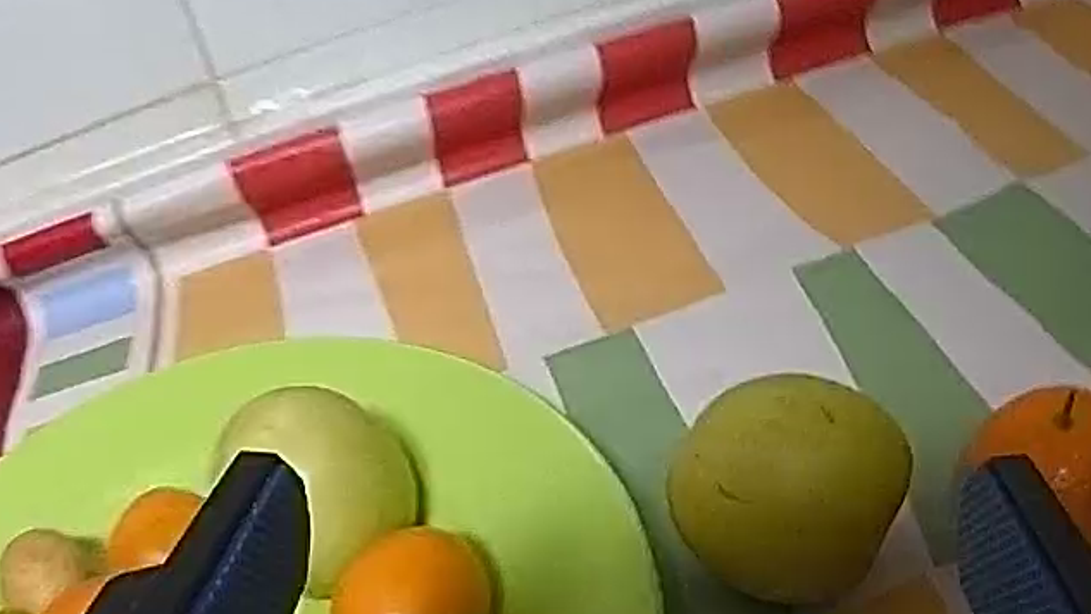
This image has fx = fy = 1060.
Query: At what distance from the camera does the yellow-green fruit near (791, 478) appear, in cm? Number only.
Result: 19.9
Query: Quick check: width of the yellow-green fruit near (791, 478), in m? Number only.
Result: 0.045
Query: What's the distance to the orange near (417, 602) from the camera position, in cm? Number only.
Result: 20.1
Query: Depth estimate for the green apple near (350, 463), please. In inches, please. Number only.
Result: 8.9
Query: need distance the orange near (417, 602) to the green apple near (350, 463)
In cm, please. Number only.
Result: 4.0
